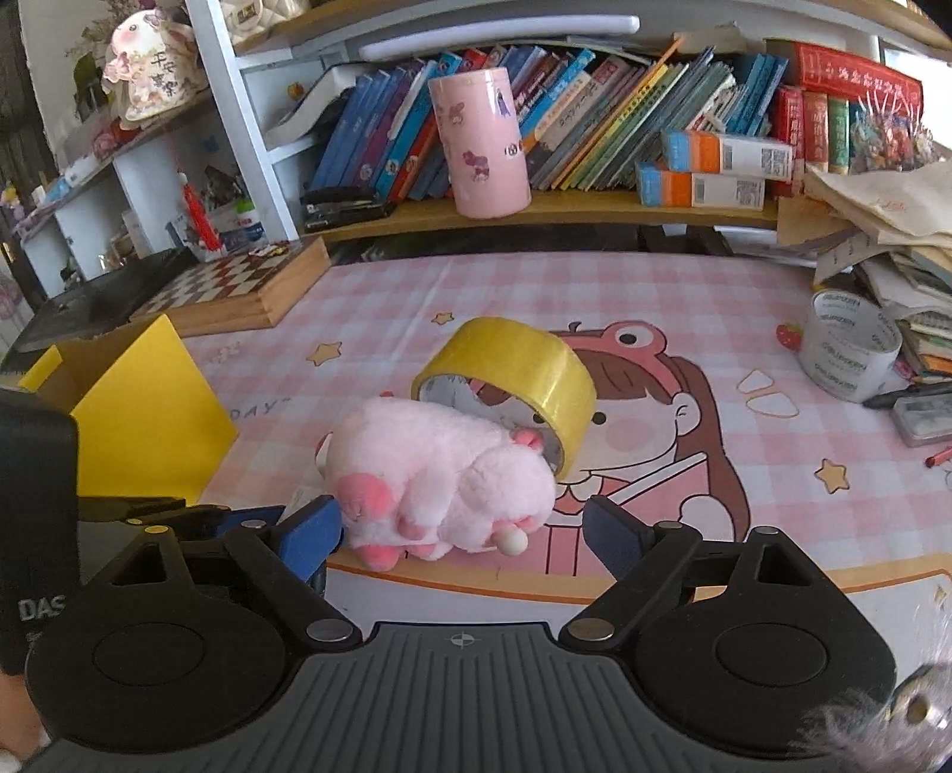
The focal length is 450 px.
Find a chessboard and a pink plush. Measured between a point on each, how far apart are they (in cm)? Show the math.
Chessboard: pixel (249, 291), depth ≈ 42.8 cm
Pink plush: pixel (424, 478), depth ≈ 17.3 cm
Gap across the image ≈ 25.5 cm
Depth gap = 42.8 − 17.3 = 25.5 cm
Distance = √(gap across the image² + depth gap²) = √(25.5² + 25.5²) = 36.1 cm
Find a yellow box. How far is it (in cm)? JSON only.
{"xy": [156, 433], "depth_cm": 24.3}
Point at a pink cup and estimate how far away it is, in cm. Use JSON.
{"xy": [474, 108], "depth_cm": 36.9}
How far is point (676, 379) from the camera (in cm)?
27.4
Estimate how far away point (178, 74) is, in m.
0.405
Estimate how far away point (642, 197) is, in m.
0.408
